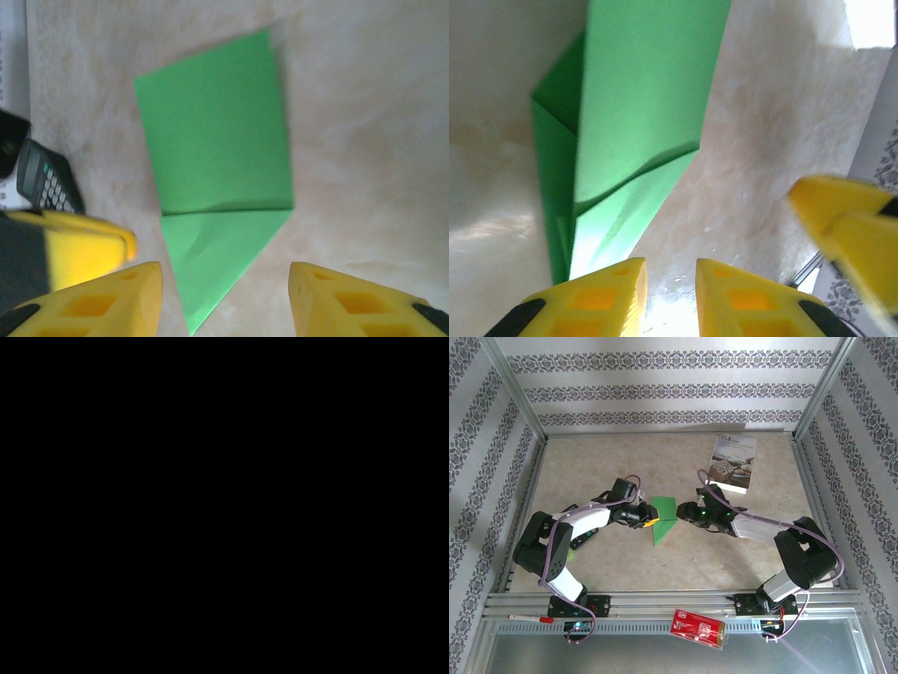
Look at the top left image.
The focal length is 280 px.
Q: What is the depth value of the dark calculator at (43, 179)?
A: 39 centimeters
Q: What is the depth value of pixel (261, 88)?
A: 16 centimeters
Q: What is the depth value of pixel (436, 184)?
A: 11 centimeters
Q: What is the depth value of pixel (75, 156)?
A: 38 centimeters
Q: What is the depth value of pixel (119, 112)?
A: 29 centimeters
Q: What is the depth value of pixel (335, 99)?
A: 13 centimeters
